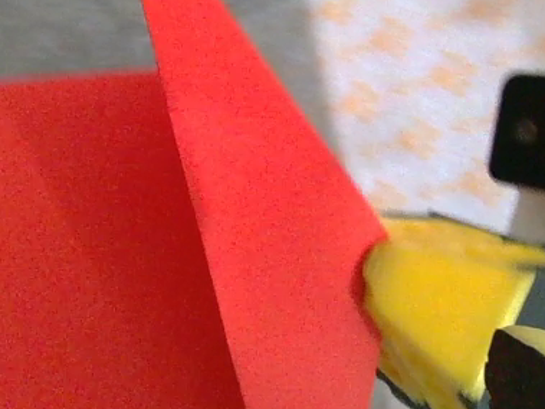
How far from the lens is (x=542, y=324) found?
152 mm

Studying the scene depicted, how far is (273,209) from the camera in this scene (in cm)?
14.1

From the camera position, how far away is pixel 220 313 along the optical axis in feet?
0.490

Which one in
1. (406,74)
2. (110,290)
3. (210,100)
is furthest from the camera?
(406,74)

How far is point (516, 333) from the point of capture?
9.2 centimetres

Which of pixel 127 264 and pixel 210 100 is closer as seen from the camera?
pixel 210 100

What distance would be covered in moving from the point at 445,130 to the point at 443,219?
0.573 meters

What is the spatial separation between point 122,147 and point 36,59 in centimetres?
16.6

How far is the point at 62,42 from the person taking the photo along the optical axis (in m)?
0.305

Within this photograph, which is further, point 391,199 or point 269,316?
point 391,199

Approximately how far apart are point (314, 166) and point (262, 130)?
16 millimetres

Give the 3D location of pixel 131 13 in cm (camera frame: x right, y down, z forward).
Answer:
(-9.8, -13.2, 37.4)

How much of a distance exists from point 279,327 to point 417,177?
24.96 inches

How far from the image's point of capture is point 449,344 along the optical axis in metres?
0.143

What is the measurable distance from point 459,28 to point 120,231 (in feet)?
2.244

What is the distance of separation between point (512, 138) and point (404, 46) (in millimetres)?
588

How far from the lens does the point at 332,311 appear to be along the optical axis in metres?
0.149

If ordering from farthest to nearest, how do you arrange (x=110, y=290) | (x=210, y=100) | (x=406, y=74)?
(x=406, y=74), (x=110, y=290), (x=210, y=100)

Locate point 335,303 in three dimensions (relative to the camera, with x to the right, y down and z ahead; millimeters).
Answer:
(16, 25, 149)

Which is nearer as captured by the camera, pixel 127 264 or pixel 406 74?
pixel 127 264

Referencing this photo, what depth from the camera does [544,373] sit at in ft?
0.278

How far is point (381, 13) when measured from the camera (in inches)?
30.55

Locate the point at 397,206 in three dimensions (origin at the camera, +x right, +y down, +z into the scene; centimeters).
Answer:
(16.0, 0.1, 75.9)
